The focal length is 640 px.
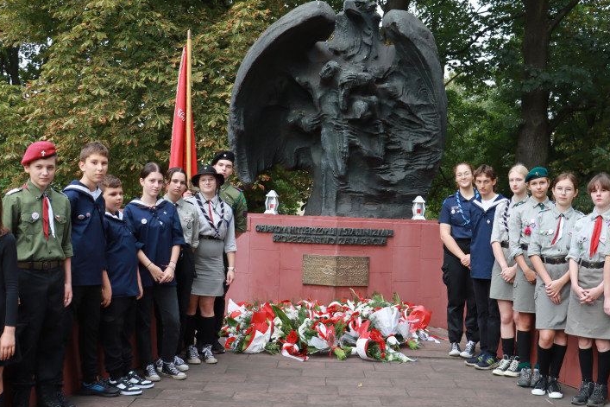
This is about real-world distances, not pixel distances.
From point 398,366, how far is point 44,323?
3.08m

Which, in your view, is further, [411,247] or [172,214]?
[411,247]

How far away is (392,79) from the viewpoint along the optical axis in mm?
7835

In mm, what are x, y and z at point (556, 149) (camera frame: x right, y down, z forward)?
(6669, -1424, 16622)

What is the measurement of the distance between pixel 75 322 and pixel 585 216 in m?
3.90

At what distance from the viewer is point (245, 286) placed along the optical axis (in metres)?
7.79

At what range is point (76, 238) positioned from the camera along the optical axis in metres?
4.45

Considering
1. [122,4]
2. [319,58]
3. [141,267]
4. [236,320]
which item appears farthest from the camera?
[122,4]

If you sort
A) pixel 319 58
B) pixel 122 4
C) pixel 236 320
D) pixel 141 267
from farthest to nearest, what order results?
pixel 122 4, pixel 319 58, pixel 236 320, pixel 141 267

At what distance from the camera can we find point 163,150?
45.2 feet

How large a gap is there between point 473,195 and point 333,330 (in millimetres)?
1879

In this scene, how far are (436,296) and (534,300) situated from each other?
8.32 feet

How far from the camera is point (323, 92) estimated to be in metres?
7.89

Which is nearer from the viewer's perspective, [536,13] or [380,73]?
[380,73]

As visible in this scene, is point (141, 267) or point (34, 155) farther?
point (141, 267)

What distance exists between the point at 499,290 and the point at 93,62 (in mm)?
10467

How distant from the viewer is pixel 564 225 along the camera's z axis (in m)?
4.85

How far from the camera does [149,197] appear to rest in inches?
206

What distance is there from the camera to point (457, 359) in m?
6.02

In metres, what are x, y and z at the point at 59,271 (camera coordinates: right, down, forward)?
(-1.52, 0.43, 4.07)

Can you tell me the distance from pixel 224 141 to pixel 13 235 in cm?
918

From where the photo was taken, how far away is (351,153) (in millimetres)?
7987

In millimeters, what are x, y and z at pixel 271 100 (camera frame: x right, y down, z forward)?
(-416, -1289, 8166)
